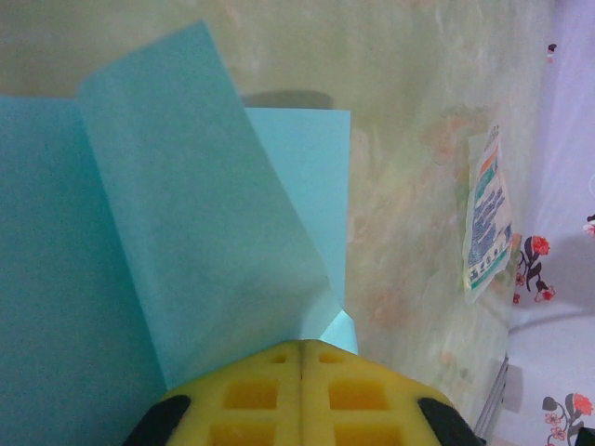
How far is the printed card located at <486, 223> to the surface at <223, 141>, in centimetres? Reply in plain English.
Close to 24.5 cm.
How far is the surface at <264, 228> to the surface at <153, 341>, in centimetres? Reply in plain English.
Estimated: 3.1 cm.
Which is closer: the printed card located at <486, 223>, the surface at <211, 242>? Reply in plain English.
The surface at <211, 242>, I think.
Estimate the distance from the camera to the surface at <264, 228>. In centimetres, please. Reply in plain English.
About 8.0 cm.
Find the distance between the surface at <445, 308> and the surface at <106, 36>. In centimetres, please. Reply in plain English.
That's roughly 23.2 cm.
For this image, determine the depth of the surface at <223, 141>. In centimetres, please. Reply in plain English.
I'd say 6.9 cm.
closer to camera: the surface at <271, 168> or the surface at <445, 308>? Reply in plain English.
The surface at <271, 168> is closer to the camera.
distance from camera to the surface at <106, 36>, in centimetres? Reply in plain English.
It's about 5.4 cm away.
